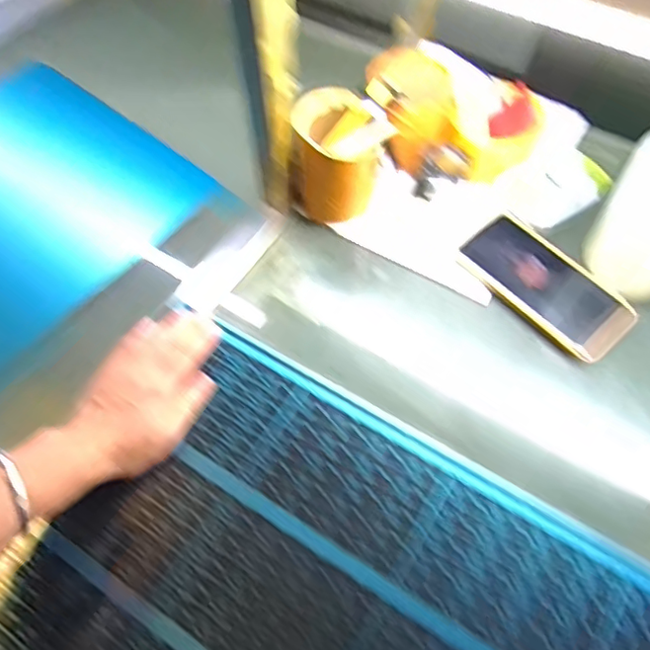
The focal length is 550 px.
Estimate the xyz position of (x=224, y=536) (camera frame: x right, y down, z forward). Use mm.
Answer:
(-77, 164, 426)

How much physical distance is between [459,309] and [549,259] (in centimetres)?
10.1

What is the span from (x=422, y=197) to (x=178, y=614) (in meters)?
0.45

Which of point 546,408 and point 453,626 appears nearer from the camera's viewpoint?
point 453,626

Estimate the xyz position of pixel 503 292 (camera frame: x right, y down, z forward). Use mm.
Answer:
(171, -31, 528)

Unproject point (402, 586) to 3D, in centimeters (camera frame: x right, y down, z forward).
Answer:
(5.7, 19.2, 40.6)

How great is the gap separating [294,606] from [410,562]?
91 millimetres

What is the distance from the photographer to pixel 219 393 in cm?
47.9

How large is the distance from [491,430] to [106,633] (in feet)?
1.11

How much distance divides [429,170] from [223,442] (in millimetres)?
341

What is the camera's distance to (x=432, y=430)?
484mm

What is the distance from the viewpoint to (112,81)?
2.947 feet

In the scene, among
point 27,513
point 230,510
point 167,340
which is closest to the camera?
point 27,513

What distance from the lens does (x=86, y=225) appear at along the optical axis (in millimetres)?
1082

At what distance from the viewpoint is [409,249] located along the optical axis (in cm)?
56.8

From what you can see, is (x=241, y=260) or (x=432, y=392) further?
(x=241, y=260)

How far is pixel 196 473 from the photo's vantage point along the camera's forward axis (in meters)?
0.45

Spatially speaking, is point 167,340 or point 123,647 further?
point 167,340

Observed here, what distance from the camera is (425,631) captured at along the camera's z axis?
39.0 cm

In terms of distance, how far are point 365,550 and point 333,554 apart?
25 millimetres

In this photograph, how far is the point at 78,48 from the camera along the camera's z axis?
2.760 feet

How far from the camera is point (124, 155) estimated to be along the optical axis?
3.348 feet

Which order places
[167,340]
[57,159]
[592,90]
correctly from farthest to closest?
1. [592,90]
2. [57,159]
3. [167,340]
